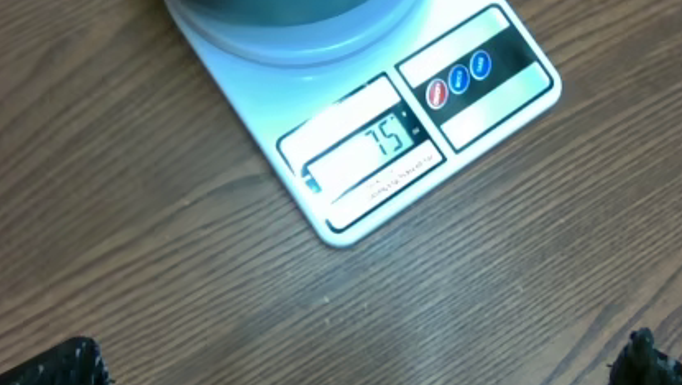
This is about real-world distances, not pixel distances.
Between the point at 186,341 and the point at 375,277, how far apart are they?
0.10 m

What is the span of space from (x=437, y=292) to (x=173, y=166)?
0.15 m

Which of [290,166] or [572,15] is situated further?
[572,15]

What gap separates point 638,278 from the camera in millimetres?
266

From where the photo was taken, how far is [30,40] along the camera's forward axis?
306mm

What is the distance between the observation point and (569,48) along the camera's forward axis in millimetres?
296

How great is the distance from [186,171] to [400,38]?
0.13 meters

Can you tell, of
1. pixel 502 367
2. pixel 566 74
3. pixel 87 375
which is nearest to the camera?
pixel 87 375

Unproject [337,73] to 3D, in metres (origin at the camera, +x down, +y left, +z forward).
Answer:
(-0.061, 0.001, 0.271)

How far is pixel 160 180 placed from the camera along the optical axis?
284 millimetres

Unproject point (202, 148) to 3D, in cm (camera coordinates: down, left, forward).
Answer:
(-2.3, 7.3, 28.8)

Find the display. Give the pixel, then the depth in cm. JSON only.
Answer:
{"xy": [368, 145], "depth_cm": 26.6}

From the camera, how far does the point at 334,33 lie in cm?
26.0

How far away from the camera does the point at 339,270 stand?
0.27 meters

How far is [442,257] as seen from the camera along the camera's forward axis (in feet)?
0.89

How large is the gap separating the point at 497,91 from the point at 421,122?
4.4 cm

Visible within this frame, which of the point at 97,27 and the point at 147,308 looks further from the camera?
the point at 97,27

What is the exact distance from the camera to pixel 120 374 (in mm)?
262
